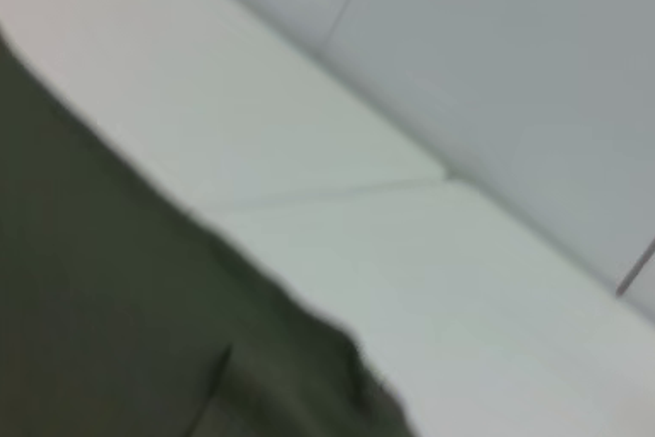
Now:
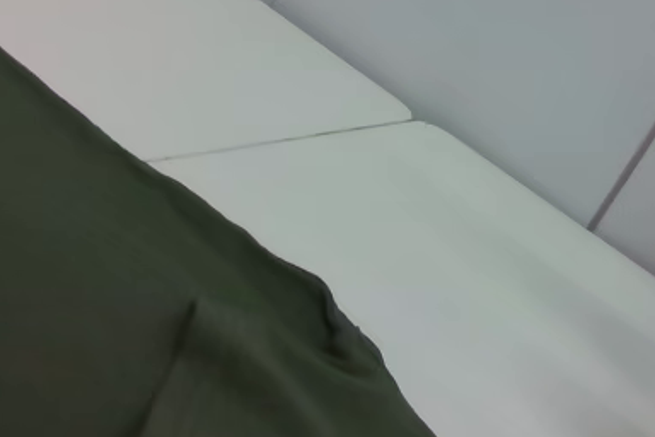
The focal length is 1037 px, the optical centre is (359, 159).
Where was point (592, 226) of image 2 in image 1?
[621, 290]
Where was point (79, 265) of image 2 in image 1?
[123, 308]
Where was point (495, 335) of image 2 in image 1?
[517, 394]
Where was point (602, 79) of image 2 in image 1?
[635, 146]
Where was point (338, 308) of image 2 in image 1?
[365, 362]
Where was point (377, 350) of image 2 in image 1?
[401, 405]
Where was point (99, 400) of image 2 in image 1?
out of view
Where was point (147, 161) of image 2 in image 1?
[191, 209]
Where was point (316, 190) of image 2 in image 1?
[350, 243]
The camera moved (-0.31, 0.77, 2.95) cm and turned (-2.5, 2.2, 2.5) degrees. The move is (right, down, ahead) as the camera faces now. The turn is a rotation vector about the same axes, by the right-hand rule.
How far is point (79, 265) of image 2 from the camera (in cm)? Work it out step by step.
In image 1: (123, 308)
Lens distortion: small
Without the rotation = (123, 308) rotated by (2.5, -2.2, -2.5) degrees = (88, 274)
Disparity in x = 88 - 79 = 9 px, too small to triangulate
Depth: about 50.7 cm
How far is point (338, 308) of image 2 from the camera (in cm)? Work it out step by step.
In image 1: (365, 362)
Lens distortion: small
Without the rotation = (365, 362) rotated by (2.5, -2.2, -2.5) degrees = (333, 316)
Disparity in y = 316 - 308 = 8 px, too small to triangulate
Depth: about 58.9 cm
